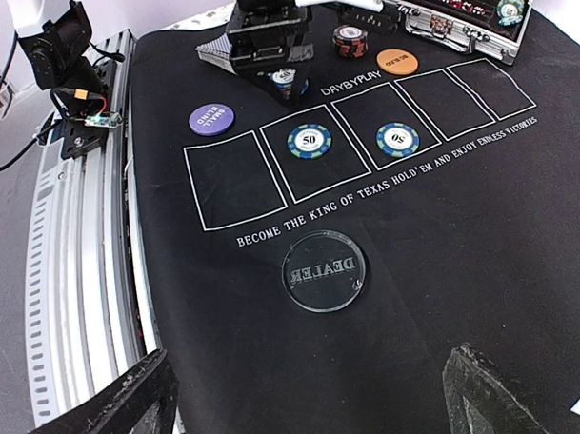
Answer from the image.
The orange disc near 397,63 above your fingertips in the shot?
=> Yes.
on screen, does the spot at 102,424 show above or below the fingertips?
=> Below.
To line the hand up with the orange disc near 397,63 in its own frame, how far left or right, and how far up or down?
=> 10.5 centimetres right, 9.0 centimetres up.
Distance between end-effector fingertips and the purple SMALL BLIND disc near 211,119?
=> 28.1 centimetres.
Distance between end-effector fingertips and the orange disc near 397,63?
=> 34.5 centimetres.
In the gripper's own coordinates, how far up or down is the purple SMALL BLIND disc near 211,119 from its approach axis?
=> 3.2 centimetres up.
